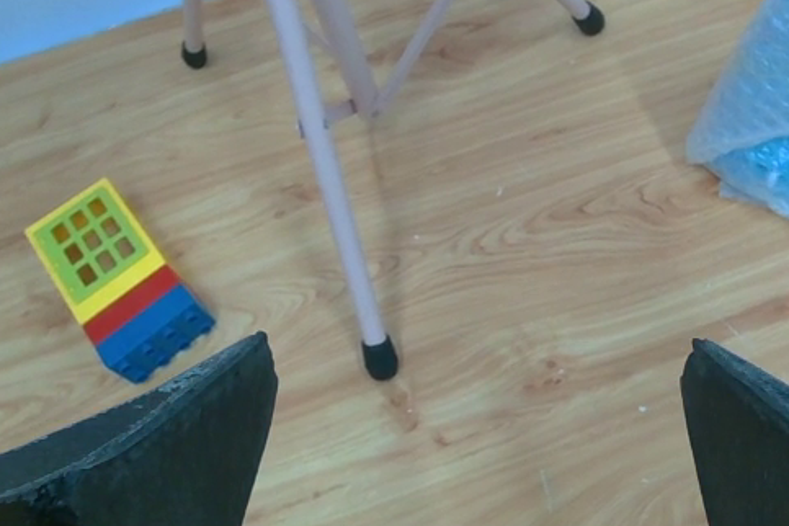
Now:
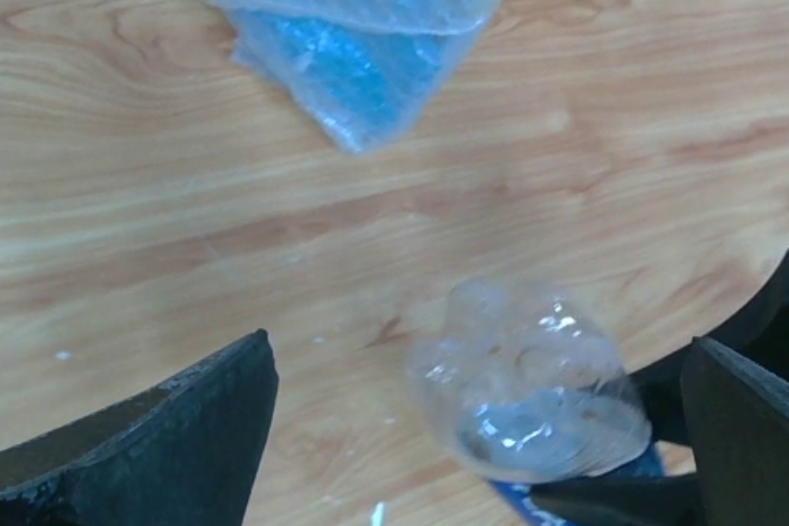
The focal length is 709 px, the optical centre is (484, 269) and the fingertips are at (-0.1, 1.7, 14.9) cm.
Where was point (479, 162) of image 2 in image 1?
out of view
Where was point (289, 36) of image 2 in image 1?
[757, 160]
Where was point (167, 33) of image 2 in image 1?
[674, 192]
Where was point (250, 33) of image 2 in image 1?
[729, 171]
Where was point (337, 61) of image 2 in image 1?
out of view
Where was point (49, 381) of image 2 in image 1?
[636, 426]
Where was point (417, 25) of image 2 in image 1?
out of view
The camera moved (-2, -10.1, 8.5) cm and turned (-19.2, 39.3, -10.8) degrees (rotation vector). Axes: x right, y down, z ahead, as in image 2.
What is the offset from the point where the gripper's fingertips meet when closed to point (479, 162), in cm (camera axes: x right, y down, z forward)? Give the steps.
Match in image 1: out of view, so can't triangulate
Estimated depth ≈ 40.4 cm
Right of the camera = (x - centre x) · depth / focal length = (479 - 484) · 40.4 / 709 = -0.3 cm
Down from the camera = (y - centre y) · depth / focal length = (162 - 269) · 40.4 / 709 = -6.1 cm
Offset = (right, down, depth) - fingertips = (-0.3, -6.1, 40.4) - (-0.1, 1.7, 14.9) = (-0.2, -7.8, 25.5) cm
Would closing now pinch that exact spot? no
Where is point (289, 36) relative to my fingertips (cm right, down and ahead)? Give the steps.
Match in image 1: (757, 160)
Lens distortion: small
Corrected for the turn = (757, 160) rotated by (19.2, -39.3, 10.8) degrees = (293, -97)
Disparity in y = -97 - 36 = -133 px
Pixels from centre = -97 - 269 = -366 px
Depth = (focal length · move down - pixels from centre · move ahead) / disparity = (709 · (-10.1) - (-366) · 8.5) / (-133) = (-7160.9 - (-3111)) / (-133) = -4049.9 / (-133) = 30.5 cm
Right of the camera = (x - centre x) · depth / focal length = (289 - 484) · 30.5 / 709 = -8.4 cm
Down from the camera = (y - centre y) · depth / focal length = (36 - 269) · 30.5 / 709 = -10.0 cm
Offset = (right, down, depth) - fingertips = (-8.4, -10.0, 30.5) - (-0.1, 1.7, 14.9) = (-8.3, -11.7, 15.6) cm
Would closing now pinch that exact spot? no
